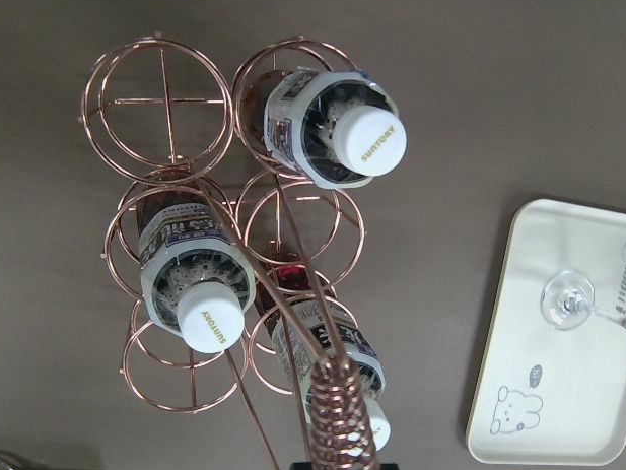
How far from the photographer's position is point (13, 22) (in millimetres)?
388

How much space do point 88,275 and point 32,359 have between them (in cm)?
9.2

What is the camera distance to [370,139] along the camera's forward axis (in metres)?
0.25

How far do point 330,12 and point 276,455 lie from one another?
444mm

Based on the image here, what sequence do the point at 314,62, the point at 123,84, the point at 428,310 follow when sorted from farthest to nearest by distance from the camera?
the point at 428,310, the point at 314,62, the point at 123,84

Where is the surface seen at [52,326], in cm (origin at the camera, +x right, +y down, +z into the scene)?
(-23.7, 8.3, 42.7)

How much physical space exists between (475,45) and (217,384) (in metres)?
0.43

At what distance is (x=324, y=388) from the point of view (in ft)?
0.54

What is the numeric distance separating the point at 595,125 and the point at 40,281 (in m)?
0.59

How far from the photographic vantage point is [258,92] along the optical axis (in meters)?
0.38

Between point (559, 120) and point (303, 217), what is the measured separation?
0.30 metres

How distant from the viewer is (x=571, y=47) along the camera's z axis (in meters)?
0.50

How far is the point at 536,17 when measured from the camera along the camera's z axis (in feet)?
1.60

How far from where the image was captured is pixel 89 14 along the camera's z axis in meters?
0.40

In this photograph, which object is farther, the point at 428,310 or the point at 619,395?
the point at 619,395

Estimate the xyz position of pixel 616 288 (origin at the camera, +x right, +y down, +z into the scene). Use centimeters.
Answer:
(35.6, 6.3, 55.3)

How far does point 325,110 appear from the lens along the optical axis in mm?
274

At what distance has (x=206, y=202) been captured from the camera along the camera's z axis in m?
0.35

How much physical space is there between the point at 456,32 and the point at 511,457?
48.0 cm

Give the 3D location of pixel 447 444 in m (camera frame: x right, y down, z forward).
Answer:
(0.153, 0.238, 0.535)

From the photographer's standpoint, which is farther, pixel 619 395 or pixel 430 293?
pixel 619 395

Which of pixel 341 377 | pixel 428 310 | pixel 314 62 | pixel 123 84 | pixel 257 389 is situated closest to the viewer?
pixel 341 377

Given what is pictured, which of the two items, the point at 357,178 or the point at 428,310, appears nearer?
the point at 357,178
